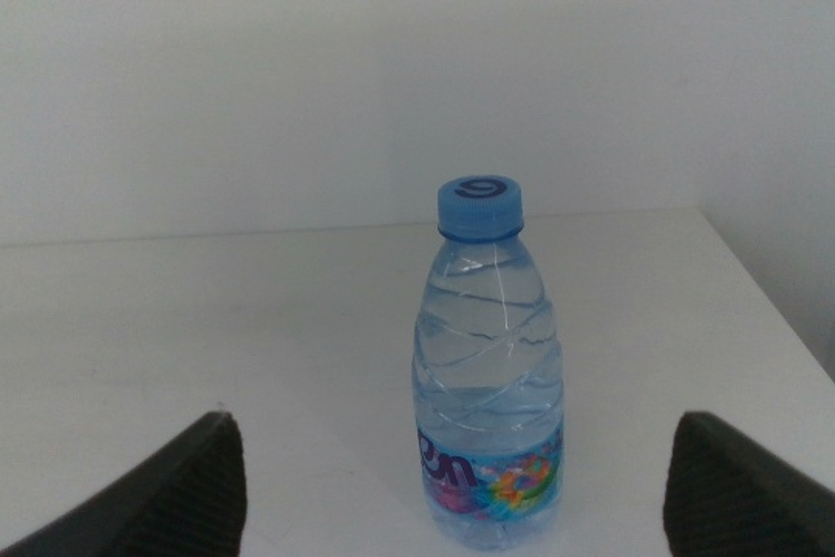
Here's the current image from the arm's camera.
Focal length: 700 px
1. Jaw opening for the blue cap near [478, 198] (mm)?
29
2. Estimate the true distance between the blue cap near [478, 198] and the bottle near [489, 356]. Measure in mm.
61
